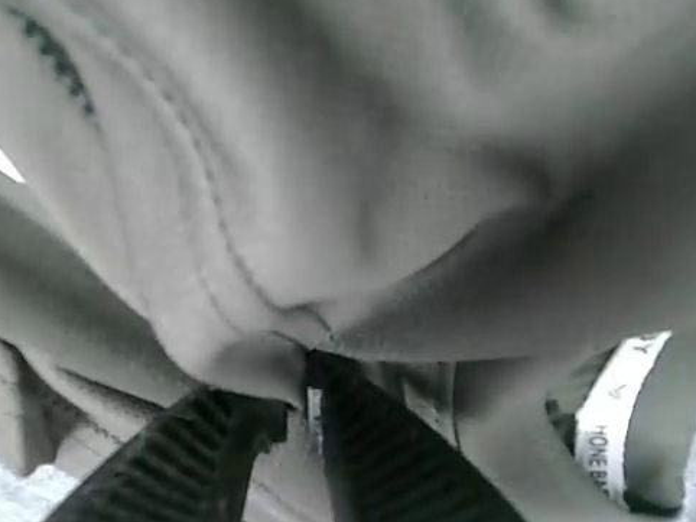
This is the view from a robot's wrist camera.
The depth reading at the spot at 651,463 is five inches.
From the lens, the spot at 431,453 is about four inches away.
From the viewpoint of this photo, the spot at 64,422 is five inches away.
